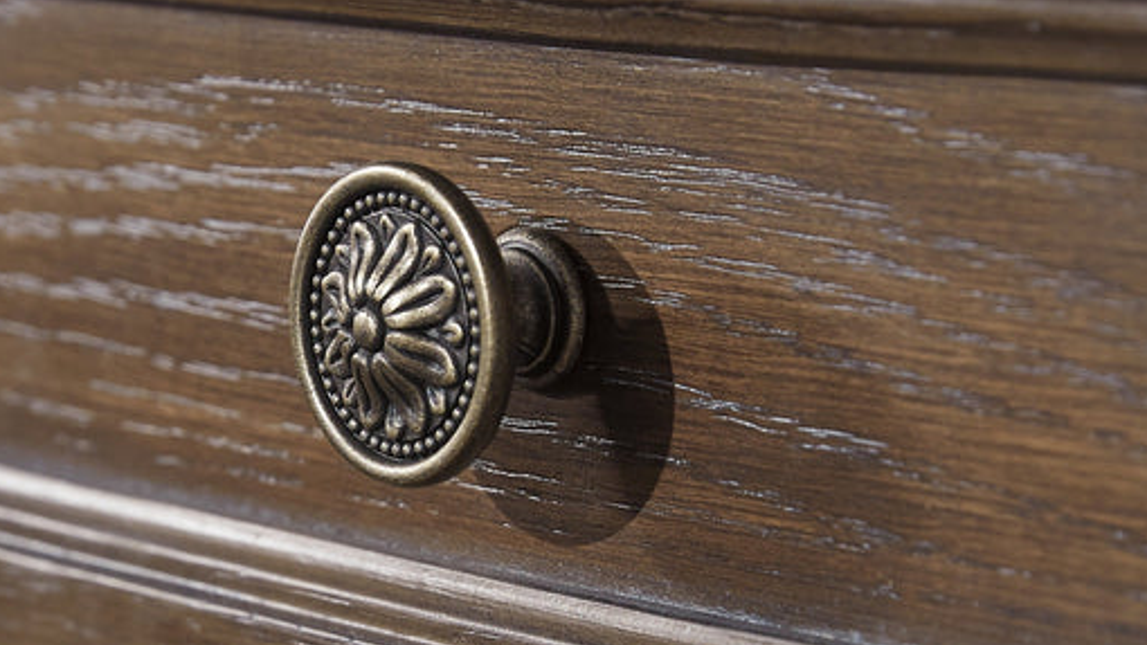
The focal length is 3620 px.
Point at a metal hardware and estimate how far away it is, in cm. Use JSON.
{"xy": [426, 320], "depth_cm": 36.5}
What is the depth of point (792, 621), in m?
0.366
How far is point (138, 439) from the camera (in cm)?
42.4
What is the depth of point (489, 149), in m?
0.382
